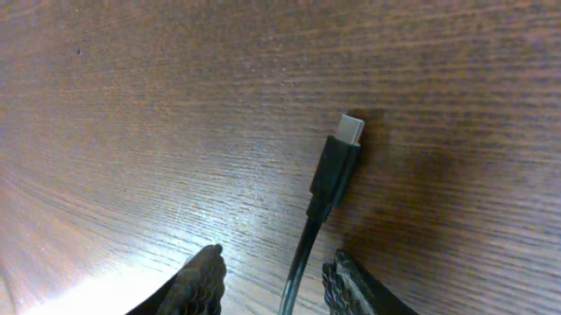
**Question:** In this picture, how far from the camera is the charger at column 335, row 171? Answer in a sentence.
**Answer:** I'd estimate 84 millimeters.

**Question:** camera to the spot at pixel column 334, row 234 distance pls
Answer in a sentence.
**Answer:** I'd estimate 99 millimeters.

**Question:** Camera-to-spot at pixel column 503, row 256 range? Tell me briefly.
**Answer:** Somewhere near 71 millimeters.

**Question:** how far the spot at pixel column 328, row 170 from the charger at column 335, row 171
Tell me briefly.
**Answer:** Around 2 millimeters, point to point.

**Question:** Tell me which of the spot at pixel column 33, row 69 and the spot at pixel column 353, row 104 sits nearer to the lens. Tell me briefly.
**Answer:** the spot at pixel column 353, row 104

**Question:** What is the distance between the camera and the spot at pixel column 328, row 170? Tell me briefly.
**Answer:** Estimated at 85 millimeters.

